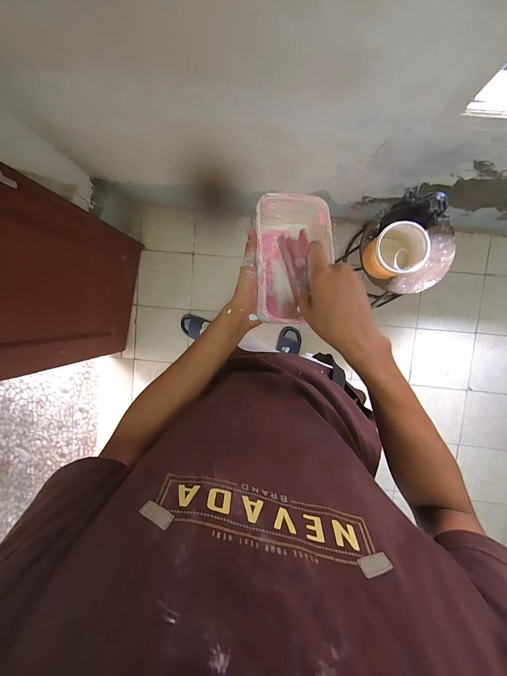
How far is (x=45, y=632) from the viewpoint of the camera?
148mm

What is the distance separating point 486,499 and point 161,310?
2.159 meters

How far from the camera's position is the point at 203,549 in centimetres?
18.4

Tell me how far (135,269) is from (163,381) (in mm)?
1289

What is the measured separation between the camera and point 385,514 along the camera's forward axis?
0.849 ft

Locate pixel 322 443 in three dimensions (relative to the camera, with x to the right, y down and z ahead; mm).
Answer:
(80, 124, 331)

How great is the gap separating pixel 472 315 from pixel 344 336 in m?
1.567

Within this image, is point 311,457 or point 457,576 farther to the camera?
point 311,457

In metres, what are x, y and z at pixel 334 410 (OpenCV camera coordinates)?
(0.119, 0.107, 0.415)

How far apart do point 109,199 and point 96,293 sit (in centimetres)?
52.0

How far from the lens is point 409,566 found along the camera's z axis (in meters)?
0.212

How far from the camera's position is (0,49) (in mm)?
667

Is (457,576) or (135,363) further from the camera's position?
(135,363)

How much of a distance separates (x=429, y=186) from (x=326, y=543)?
125.9 centimetres

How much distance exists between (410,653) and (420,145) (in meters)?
1.079

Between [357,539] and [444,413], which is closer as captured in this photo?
[357,539]

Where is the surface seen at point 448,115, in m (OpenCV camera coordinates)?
(0.492, -0.562, 0.712)

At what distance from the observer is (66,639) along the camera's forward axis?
145mm

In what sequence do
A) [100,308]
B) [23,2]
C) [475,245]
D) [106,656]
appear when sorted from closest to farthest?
[106,656] < [23,2] < [100,308] < [475,245]

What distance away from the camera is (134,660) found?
13.8 cm

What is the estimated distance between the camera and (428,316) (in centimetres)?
153.8

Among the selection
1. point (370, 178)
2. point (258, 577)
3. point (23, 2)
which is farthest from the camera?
point (370, 178)

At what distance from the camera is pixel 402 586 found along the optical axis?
0.636 feet
